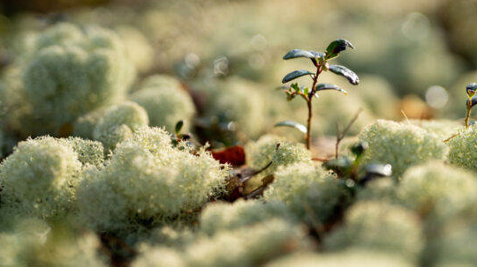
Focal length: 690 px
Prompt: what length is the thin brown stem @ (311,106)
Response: 3 cm

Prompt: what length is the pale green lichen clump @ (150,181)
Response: 5 cm

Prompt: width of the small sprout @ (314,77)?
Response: 3 cm

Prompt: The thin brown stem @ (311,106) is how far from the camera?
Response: 27 cm

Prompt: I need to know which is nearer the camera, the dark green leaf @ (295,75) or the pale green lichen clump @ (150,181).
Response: the pale green lichen clump

